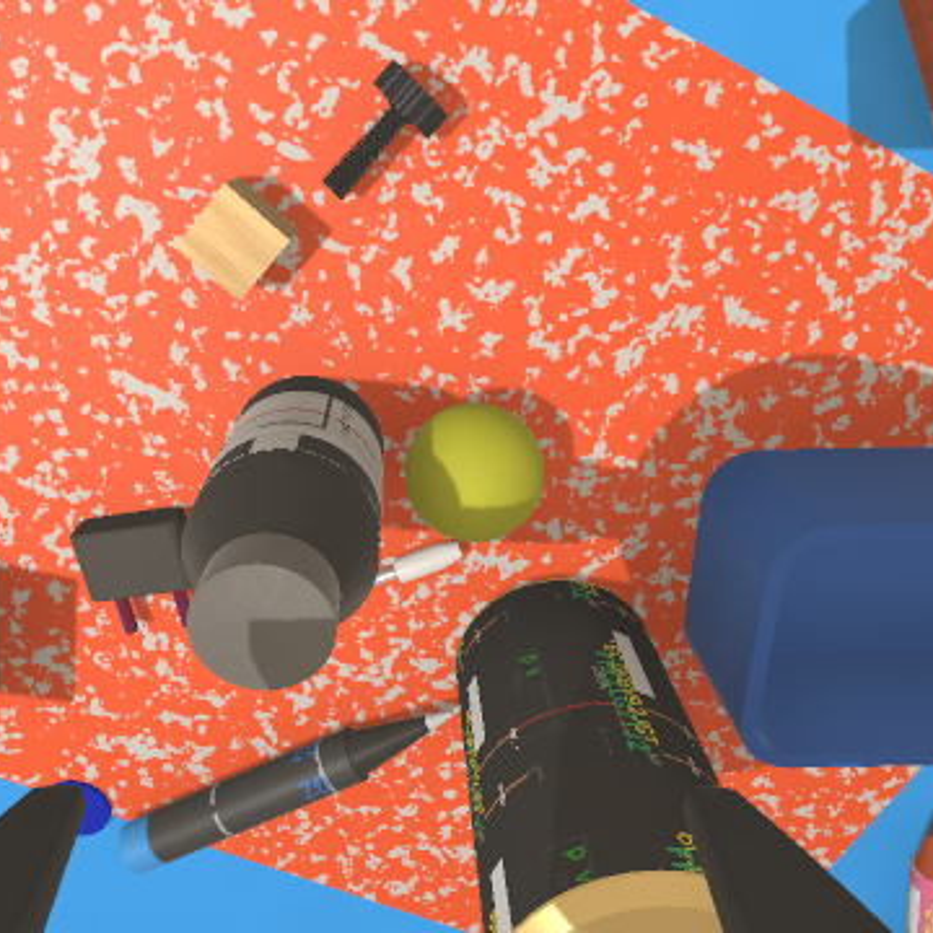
Prompt: how far are the fingertips from the plug at column 421, row 563? (Unit: m)
Response: The gap between the jaw tips and the plug at column 421, row 563 is about 0.142 meters.

Prompt: does the bolt fall within 0.07 meters of gripper tips
True or false?
Response: false

Prompt: From where this photo was taken, how far away is the cube at column 237, row 237? (Unit: m)
Response: The distance between the camera and the cube at column 237, row 237 comes out to 0.212 meters.

Prompt: Lining up with the bottle — what's the left/right and up/down move for the gripper? (Unit: m)
Response: The alignment correction needed for the bottle in the gripper's frame is 0.021 meters to the left and 0.007 meters up.

Prompt: How far must I translate sideways so my jaws align with the can at column 579, row 768? (Unit: m)
Response: Compared with the fingertips, the can at column 579, row 768 sits off to the side by 0.044 meters to the right.

Prompt: The gripper must shift which way to line up with the ball, left or right?
Response: The lateral correction needed for the ball is to the right.

Prompt: Left/right offset of the charger at column 133, row 558 with respect to the end effector? (Unit: m)
Response: Relative to the jaws, the side-to-side position of the charger at column 133, row 558 is 0.079 meters to the left.

Prompt: How far must the arm move sideways so the gripper is aligned with the cube at column 237, row 237? (Unit: m)
Response: The left-right offset of the cube at column 237, row 237 with respect to the end effector is 0.038 meters to the left.

